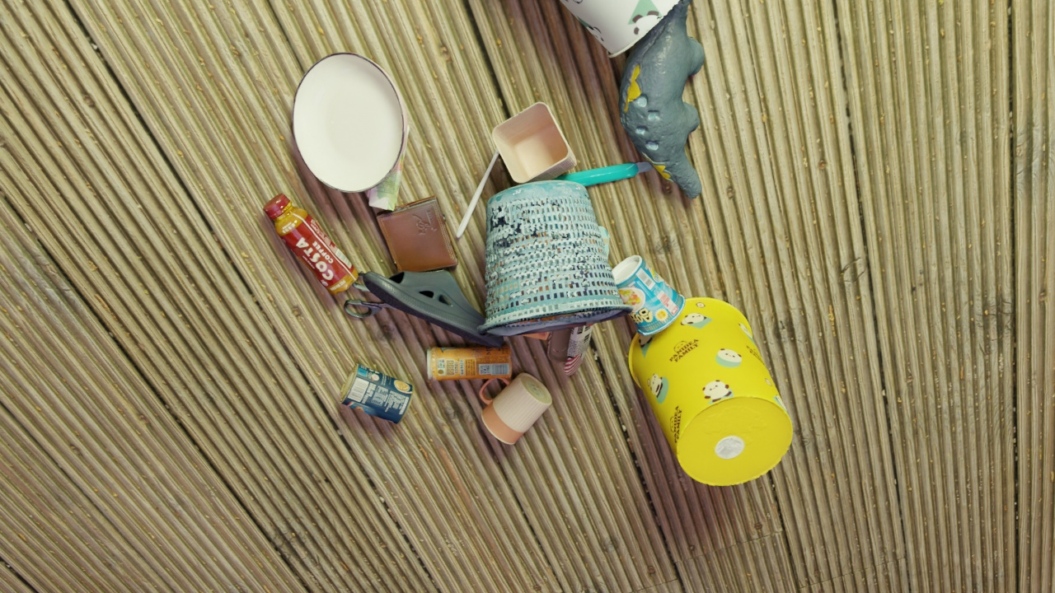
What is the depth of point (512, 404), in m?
1.324
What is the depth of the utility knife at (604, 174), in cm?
118.8
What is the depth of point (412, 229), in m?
1.192
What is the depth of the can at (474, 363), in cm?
131.9
